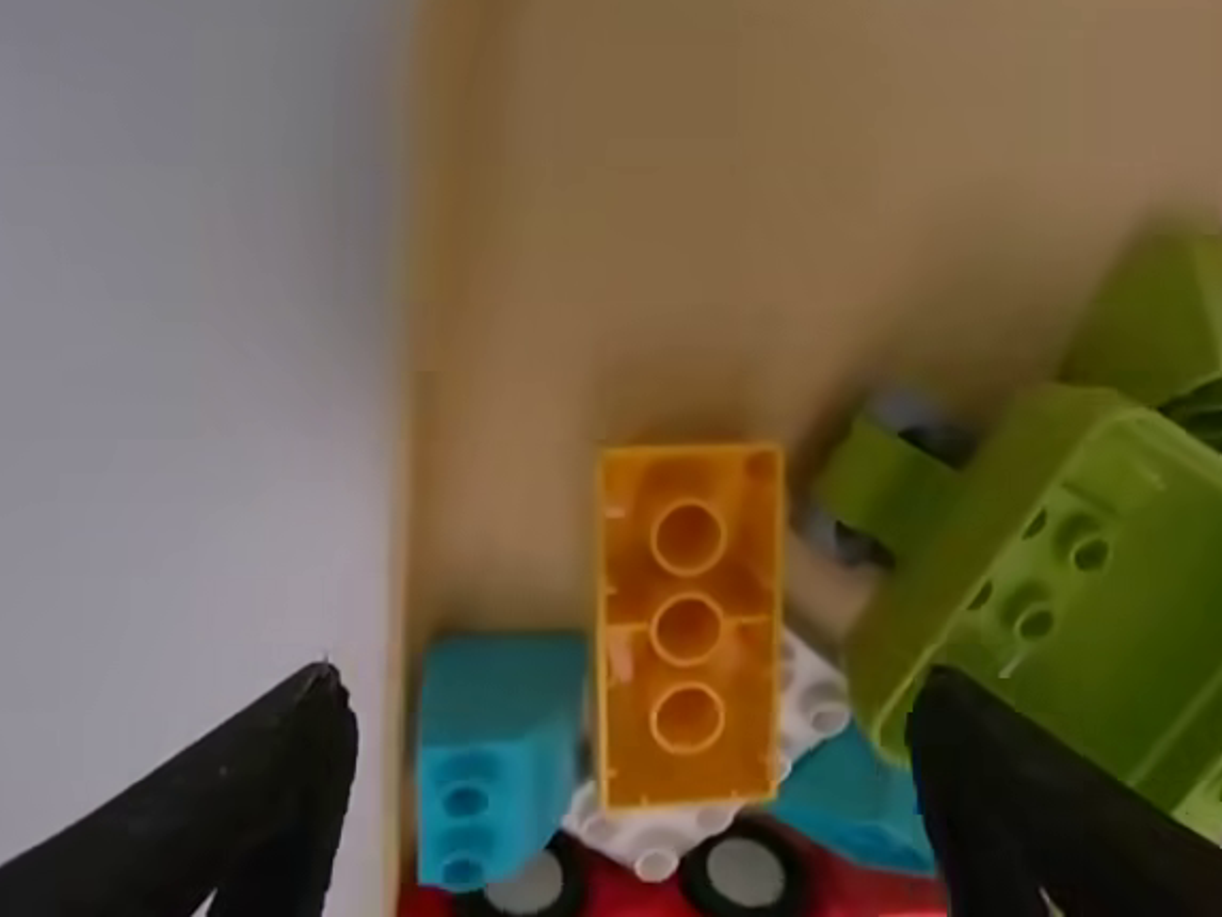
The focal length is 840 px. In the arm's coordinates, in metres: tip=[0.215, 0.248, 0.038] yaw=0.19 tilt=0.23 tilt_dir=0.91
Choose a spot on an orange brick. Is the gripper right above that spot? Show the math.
Orange brick: pixel (687, 534)
Going straight down, the gripper lands at: (565, 487)
Gap right in the picture ≈ 0.020 m
Gap up in the picture ≈ -0.003 m
Picture right, in the arm's axes = (cos(yaw), sin(yaw)) = (cos(0.19), sin(0.19)) = (0.982, 0.189)
Picture up, in the arm's axes = (-sin(yaw), cos(yaw)) = (-0.189, 0.982)
Move = gap right * picture right + gap up * picture up = 0.020 * (0.982, 0.189) + (-0.003) * (-0.189, 0.982) = (0.020, 0.001) m
Target = tip + move = (0.215, 0.248) + (0.020, 0.001) = (0.235, 0.249) m
Distance to move = sqrt(0.020^2 + 0.001^2) = 0.02002 m
Lined up (within 0.02 m)? 0.02002 >= 0.02, so no
